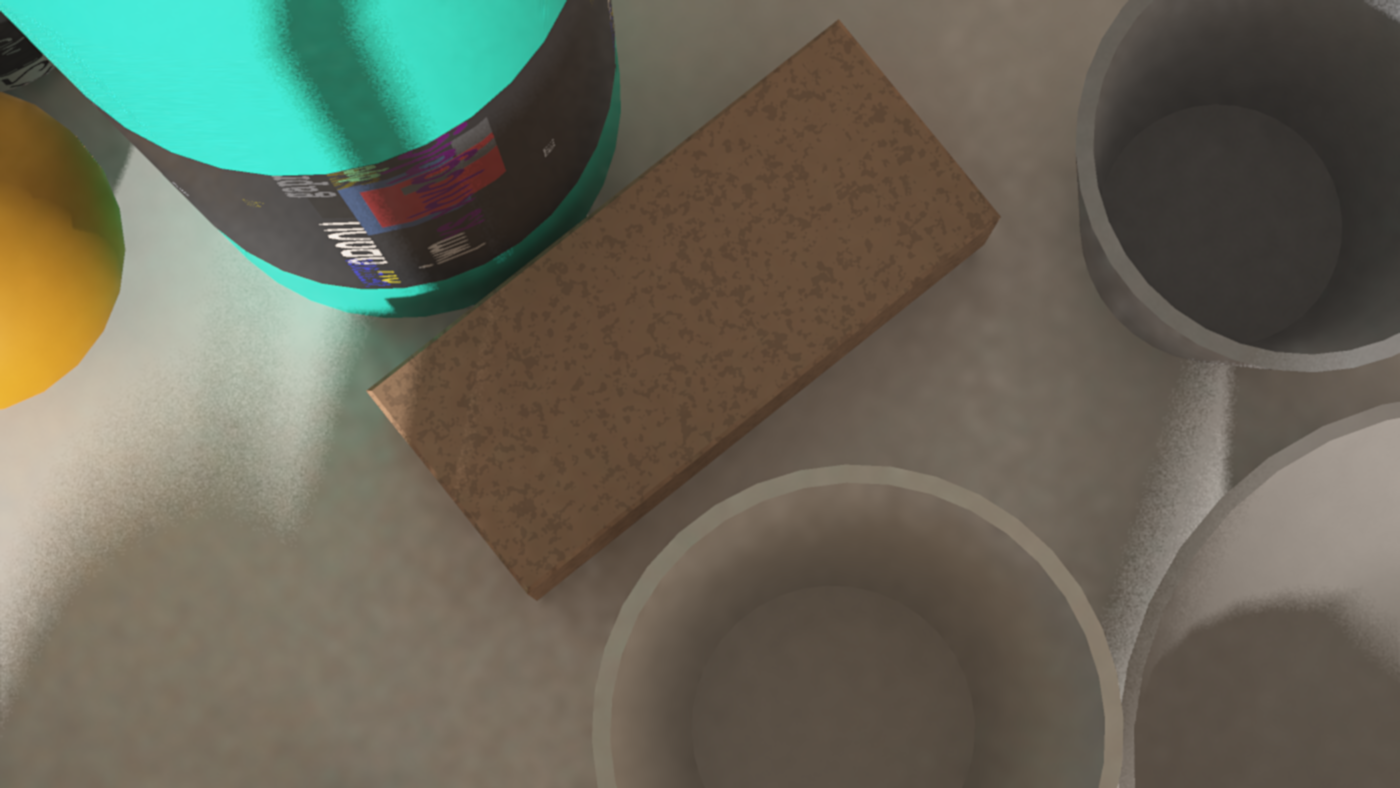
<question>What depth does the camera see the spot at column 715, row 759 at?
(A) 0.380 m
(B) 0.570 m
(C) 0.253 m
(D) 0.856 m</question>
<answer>B</answer>
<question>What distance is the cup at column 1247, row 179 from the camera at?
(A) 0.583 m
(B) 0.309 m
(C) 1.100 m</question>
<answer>A</answer>
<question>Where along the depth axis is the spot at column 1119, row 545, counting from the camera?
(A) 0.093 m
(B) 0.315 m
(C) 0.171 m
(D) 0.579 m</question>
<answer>D</answer>
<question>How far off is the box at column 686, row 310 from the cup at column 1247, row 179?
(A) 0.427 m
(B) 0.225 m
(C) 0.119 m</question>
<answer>C</answer>
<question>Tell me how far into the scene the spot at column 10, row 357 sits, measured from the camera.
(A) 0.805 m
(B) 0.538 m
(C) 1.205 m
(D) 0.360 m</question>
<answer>B</answer>
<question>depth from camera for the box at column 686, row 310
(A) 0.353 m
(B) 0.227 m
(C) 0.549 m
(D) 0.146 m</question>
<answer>C</answer>
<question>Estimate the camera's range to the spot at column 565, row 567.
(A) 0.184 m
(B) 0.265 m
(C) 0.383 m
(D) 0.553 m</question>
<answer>D</answer>
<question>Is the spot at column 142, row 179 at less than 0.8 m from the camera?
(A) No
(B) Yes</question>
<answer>B</answer>
